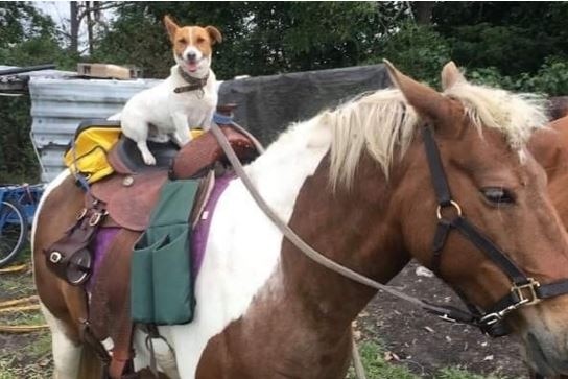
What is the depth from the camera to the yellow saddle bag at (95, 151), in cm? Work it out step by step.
Opposite edges: (92, 119), (92, 183)
Actual size across the line of sight ≈ 28.2 cm
Size in the image = 183 − 119 = 64 px
Focal length ≈ 690 px
Distance from the camera = focal length × actual size ÷ size in the image = 690 × 28.2 ÷ 64 = 304.0 cm
